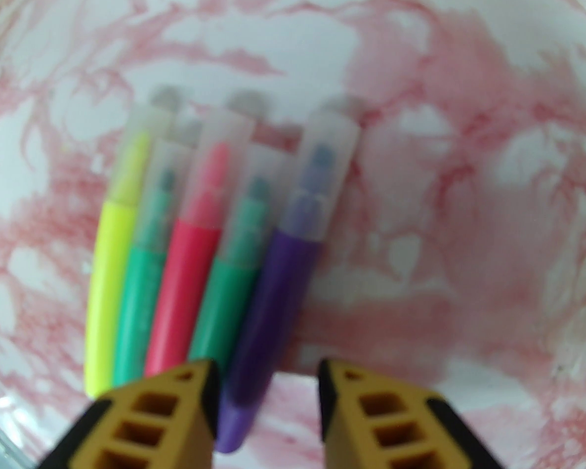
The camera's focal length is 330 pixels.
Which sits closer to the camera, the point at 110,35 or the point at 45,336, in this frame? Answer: the point at 110,35
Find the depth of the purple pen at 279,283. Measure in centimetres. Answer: 9.5 cm
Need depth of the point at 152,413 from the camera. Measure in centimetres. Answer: 6.8 cm
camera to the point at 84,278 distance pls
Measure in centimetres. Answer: 12.3 cm
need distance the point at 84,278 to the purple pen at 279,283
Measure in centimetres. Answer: 9.2 cm
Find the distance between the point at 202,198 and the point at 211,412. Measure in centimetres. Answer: 6.3 cm
